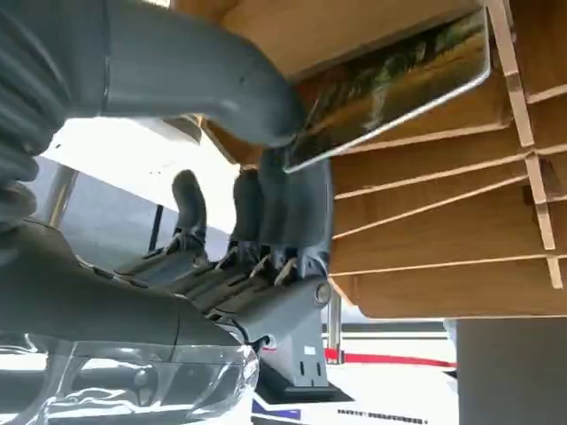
The spot at <314, 326> is it farther from camera than the spot at <319, 54>?
Answer: yep
Give the depth of the spot at <416, 280> relative to the camera. Reply in plain English.
Answer: Looking through the camera, the spot at <416, 280> is about 19.4 centimeters away.
the depth at the spot at <290, 248>? Reply in plain English.
Answer: From the viewpoint of this photo, the spot at <290, 248> is 12.8 centimeters away.
As seen in the photo, which lies farther from the camera: the spot at <140, 183> or the spot at <469, 115>? Reply in plain English.
Answer: In terms of distance to the camera, between the spot at <140, 183> and the spot at <469, 115> the larger belongs to the spot at <140, 183>.
